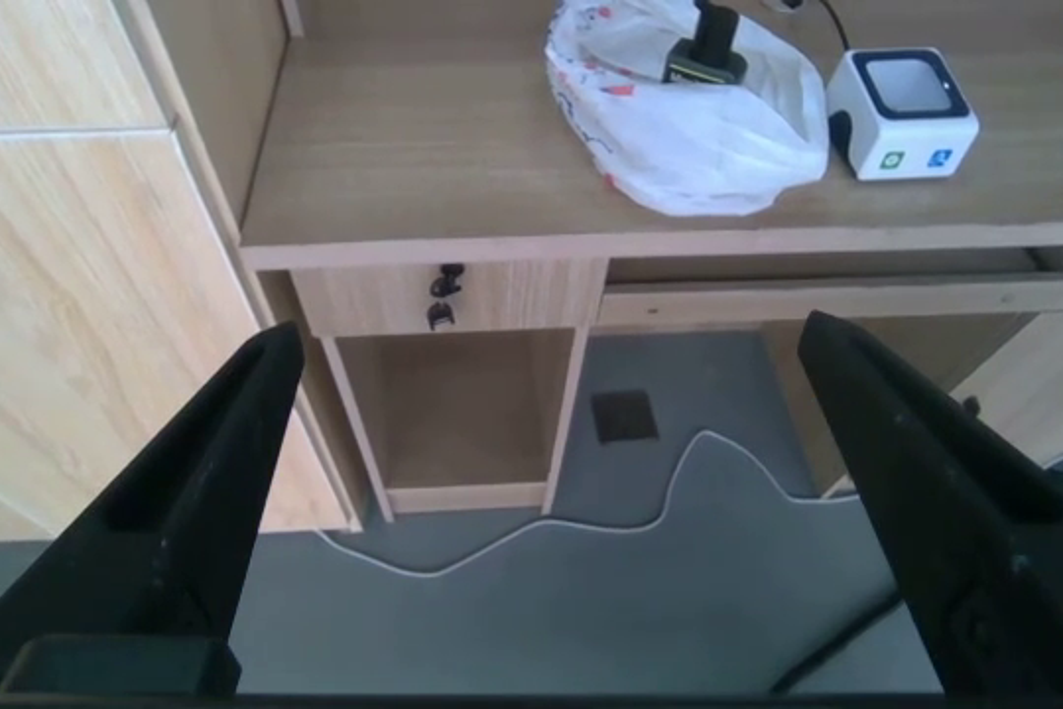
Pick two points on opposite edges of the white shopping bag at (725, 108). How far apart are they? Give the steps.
True size ~ 24.7 cm
Edge pixels: (562, 108), (825, 108)
Size in pixels = 825 - 562 = 263 px
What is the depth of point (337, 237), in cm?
55.2
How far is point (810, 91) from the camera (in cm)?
60.9
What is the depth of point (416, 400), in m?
1.104
